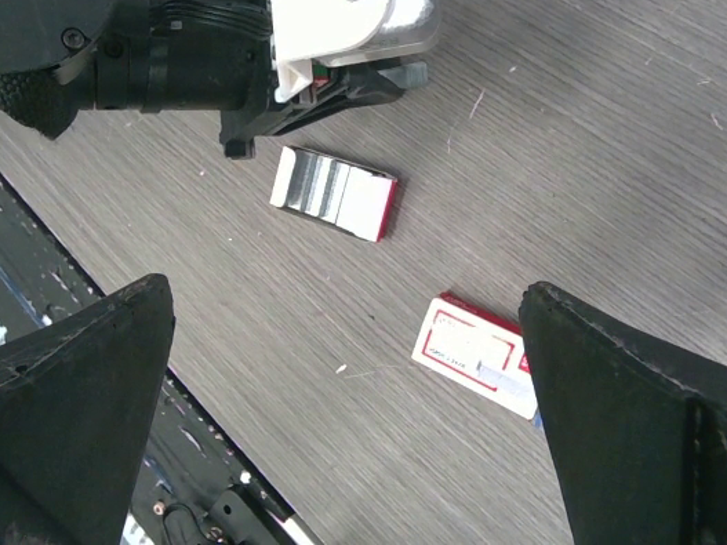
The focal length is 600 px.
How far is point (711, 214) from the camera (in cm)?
26.5
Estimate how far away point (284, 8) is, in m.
0.160
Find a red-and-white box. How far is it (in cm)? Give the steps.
Location: (468, 348)
Edge pixels: (468, 387), (503, 319)
Size in pixels = sqrt((503 - 468)^2 + (387 - 319)^2) = 76 px
True size: about 3.9 cm
Distance from the camera = focal length * true size / size in pixels = 600 * 3.9 / 76 = 30.8 cm
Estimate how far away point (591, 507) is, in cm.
10.7
